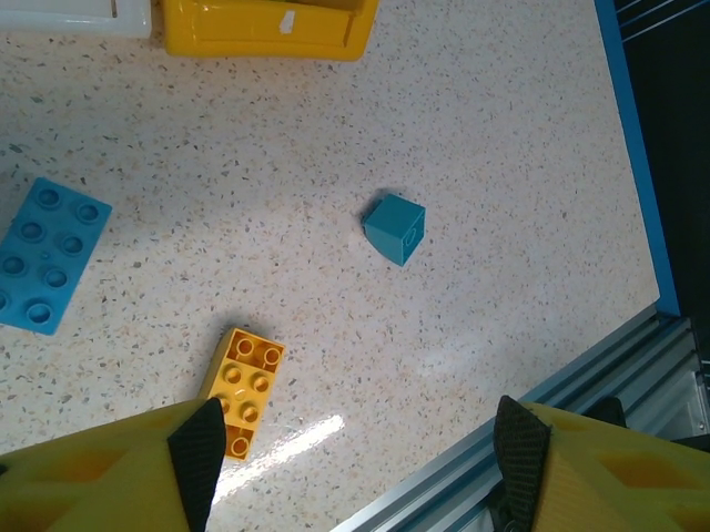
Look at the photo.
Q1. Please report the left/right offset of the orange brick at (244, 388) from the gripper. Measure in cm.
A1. left: 6.1cm

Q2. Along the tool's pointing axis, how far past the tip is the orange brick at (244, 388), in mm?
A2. approx. 104mm

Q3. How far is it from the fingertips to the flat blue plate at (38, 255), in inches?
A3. approx. 6.7in

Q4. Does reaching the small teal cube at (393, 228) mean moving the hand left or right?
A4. right

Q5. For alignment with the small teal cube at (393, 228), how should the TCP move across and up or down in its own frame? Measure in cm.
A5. right: 2.0cm, down: 3.5cm

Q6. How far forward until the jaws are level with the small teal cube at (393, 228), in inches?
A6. approx. 7.7in

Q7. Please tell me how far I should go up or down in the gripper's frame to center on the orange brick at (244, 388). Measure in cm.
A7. down: 8.8cm

